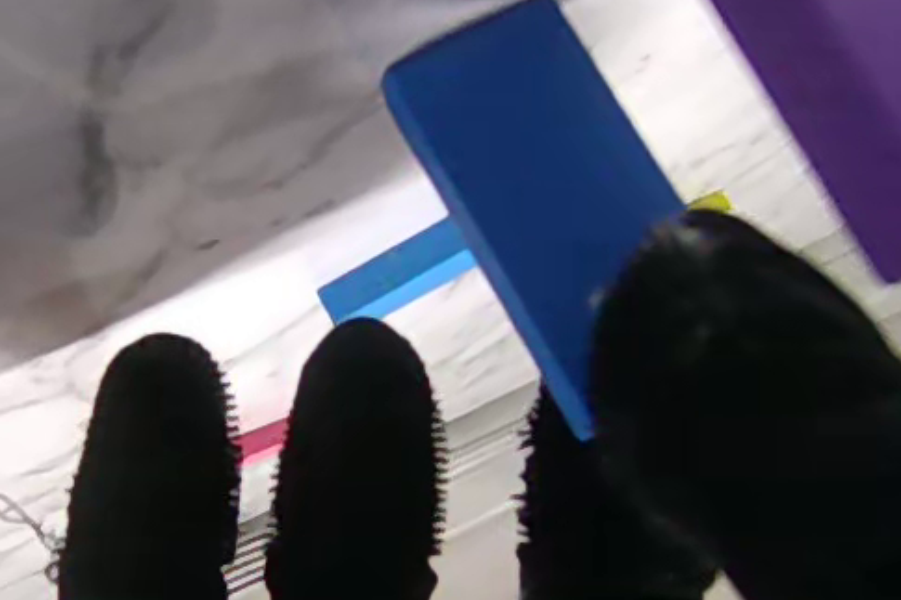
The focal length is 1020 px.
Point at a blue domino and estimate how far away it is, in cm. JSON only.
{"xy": [535, 179], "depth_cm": 9.3}
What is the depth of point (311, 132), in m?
0.114
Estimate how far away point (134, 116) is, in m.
0.090
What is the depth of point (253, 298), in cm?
16.7
